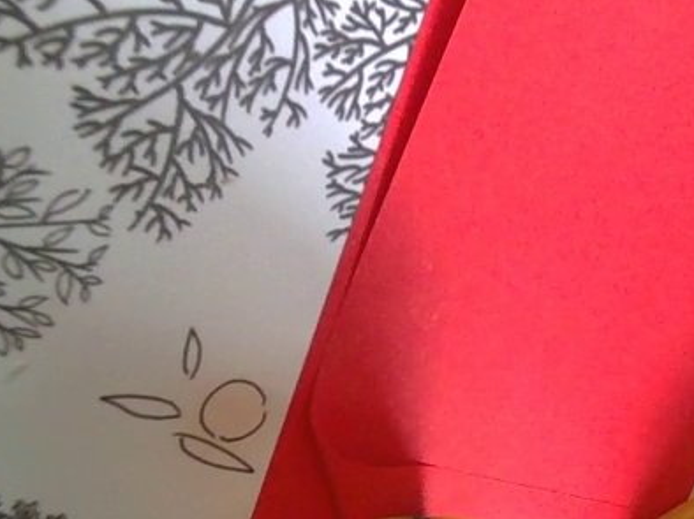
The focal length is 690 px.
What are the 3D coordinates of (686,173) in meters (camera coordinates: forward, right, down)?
(0.101, 0.052, -0.013)

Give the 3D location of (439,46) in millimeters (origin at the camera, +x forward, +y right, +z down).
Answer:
(75, 10, -23)

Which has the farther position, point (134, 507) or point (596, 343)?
point (596, 343)

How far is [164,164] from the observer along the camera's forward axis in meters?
0.064

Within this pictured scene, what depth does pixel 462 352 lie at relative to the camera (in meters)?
0.088

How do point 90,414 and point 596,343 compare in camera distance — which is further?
point 596,343

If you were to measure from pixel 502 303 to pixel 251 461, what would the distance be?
0.124 ft

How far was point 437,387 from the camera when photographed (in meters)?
0.087

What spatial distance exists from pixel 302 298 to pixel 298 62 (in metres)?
0.024

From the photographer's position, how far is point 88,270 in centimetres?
6.3

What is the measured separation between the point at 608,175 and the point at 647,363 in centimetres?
3.6

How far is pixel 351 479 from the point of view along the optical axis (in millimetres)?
84

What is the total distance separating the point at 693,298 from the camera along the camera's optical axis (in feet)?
0.366

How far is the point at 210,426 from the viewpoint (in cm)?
7.2

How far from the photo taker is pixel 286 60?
0.218 ft

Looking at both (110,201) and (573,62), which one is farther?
(573,62)

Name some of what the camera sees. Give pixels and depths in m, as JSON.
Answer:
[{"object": "paper", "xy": [613, 226], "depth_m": 0.096}]
